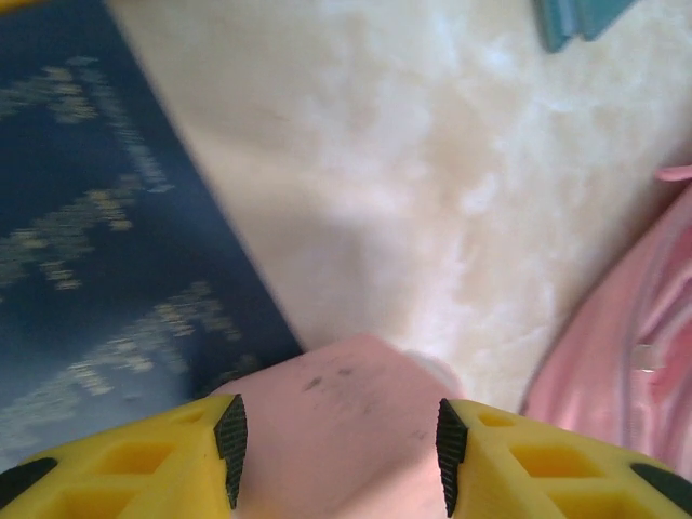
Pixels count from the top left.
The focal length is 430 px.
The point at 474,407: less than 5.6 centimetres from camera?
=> No
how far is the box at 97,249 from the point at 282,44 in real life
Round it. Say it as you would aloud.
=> Eight centimetres
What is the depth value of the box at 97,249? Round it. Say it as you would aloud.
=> Ten centimetres
